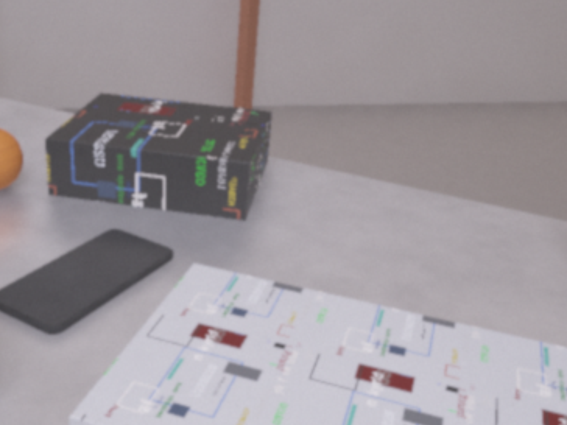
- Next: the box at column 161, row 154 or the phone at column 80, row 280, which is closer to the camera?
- the phone
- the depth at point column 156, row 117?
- 79.8 centimeters
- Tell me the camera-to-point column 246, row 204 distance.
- 71.9 centimeters
